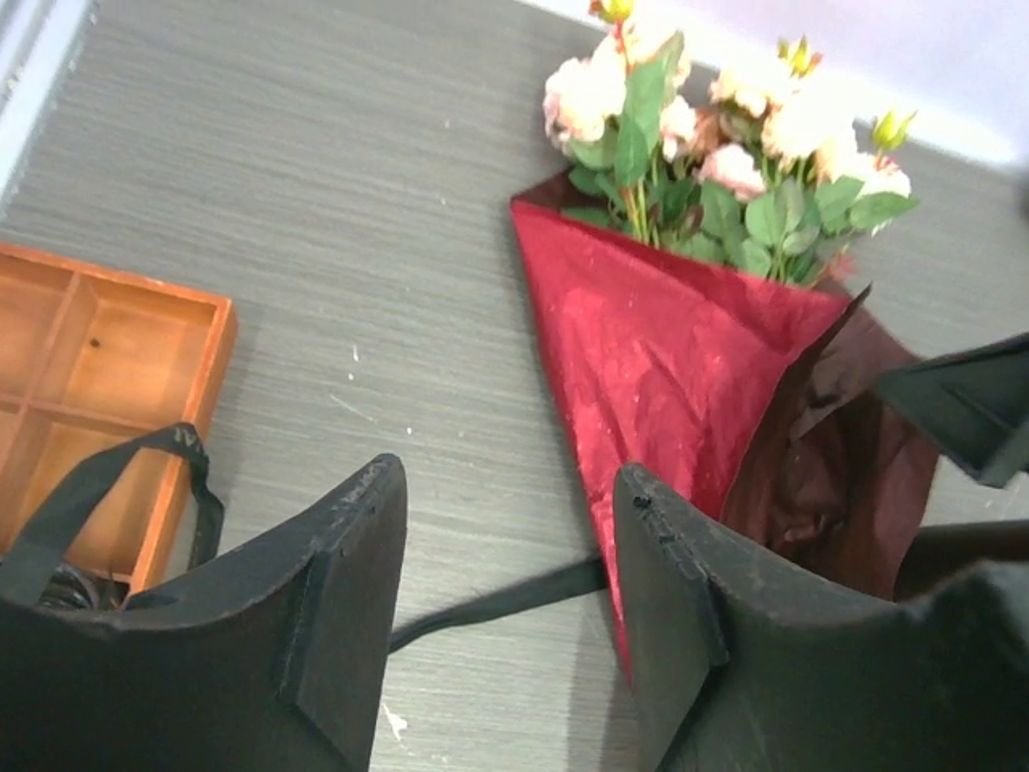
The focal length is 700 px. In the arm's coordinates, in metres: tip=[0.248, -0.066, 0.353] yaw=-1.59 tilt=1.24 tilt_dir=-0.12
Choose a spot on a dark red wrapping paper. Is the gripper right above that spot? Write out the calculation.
Dark red wrapping paper: at (714, 365)
Going straight down, the gripper lands at: (360, 586)
Offset right in the picture ~ 0.224 m
Offset up in the picture ~ 0.148 m
Picture right, in the arm's axes = (cos(yaw), sin(yaw)) = (cos(-1.59), sin(-1.59)) = (-0.019, -1.000)
Picture up, in the arm's axes = (-sin(yaw), cos(yaw)) = (1.000, -0.019)
Move = offset right * picture right + offset up * picture up = 0.224 * (-0.019, -1.000) + 0.148 * (1.000, -0.019) = (0.144, -0.227) m
New position = tip + move = (0.248, -0.066) + (0.144, -0.227) = (0.392, -0.293) m
Distance to move = sqrt(0.144**2 + (-0.227)**2) = 0.269 m
Lined up (within 0.02 m)? 0.269 >= 0.02, so no
